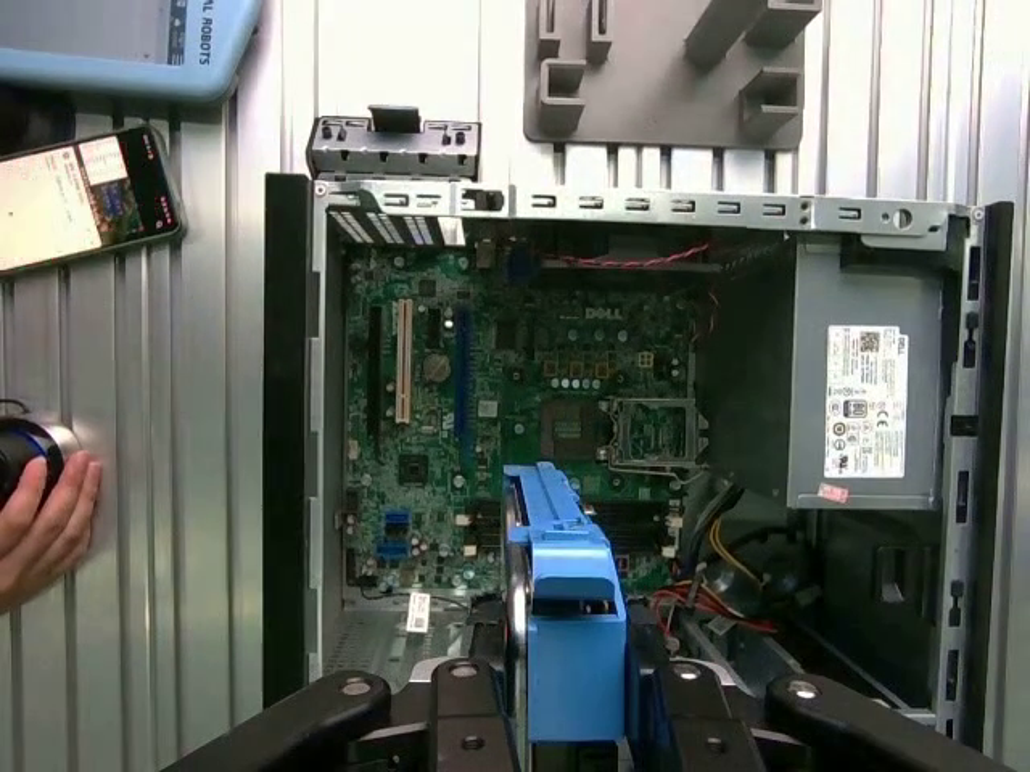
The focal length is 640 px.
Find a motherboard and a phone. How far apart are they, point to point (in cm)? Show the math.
Motherboard: pixel (491, 361), depth ≈ 45.4 cm
Phone: pixel (98, 193), depth ≈ 44.2 cm
Gap in the image plane ≈ 29.9 cm
Depth gap = 45.4 − 44.2 = 1.2 cm
Straight-line distance = √(gap in the image plane² + depth gap²) = √(29.9² + 1.2²) = 29.9 cm
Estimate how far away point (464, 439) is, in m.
0.455
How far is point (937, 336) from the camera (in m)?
0.321
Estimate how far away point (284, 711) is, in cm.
9.7
